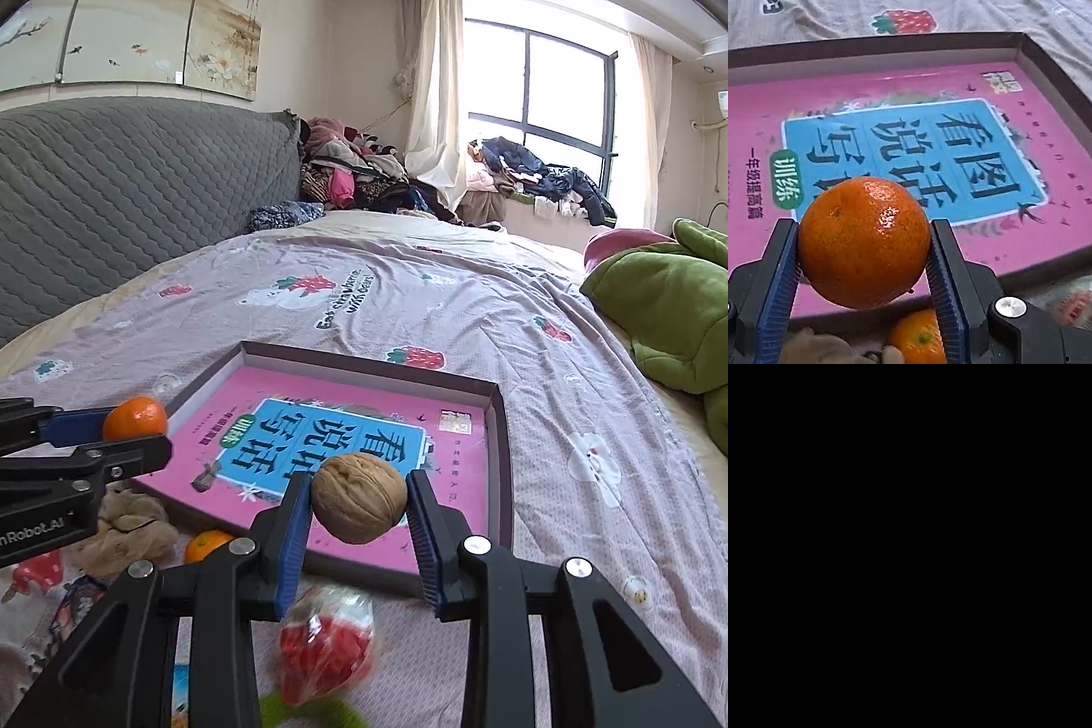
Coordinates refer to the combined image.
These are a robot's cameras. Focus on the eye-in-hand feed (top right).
Operator: open gripper how much for the held tangerine at (865, 242)?
Robot: 3.9 cm.
